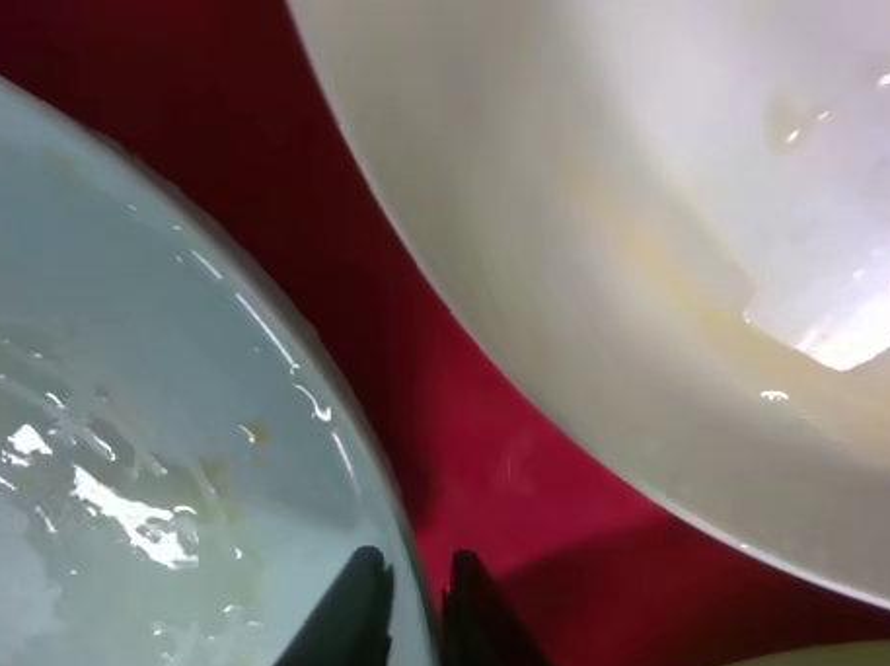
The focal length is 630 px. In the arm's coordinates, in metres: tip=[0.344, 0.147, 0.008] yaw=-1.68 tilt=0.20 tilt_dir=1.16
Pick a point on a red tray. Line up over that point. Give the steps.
Red tray: at (515, 448)
Going straight down, the gripper lands at: (422, 536)
Offset right in the picture ≈ 0.014 m
Offset up in the picture ≈ 0.017 m
Picture right, in the arm's axes = (cos(yaw), sin(yaw)) = (cos(-1.68), sin(-1.68)) = (-0.109, -0.994)
Picture up, in the arm's axes = (-sin(yaw), cos(yaw)) = (0.994, -0.109)
Move = offset right * picture right + offset up * picture up = 0.014 * (-0.109, -0.994) + 0.017 * (0.994, -0.109) = (0.015, -0.016) m
Goal = tip + move = (0.344, 0.147) + (0.015, -0.016) = (0.359, 0.131) m
Distance to move = sqrt(0.015^2 + (-0.016)^2) = 0.022 m
Lined up before moving (within 0.02 m)? 0.022 >= 0.02, so no
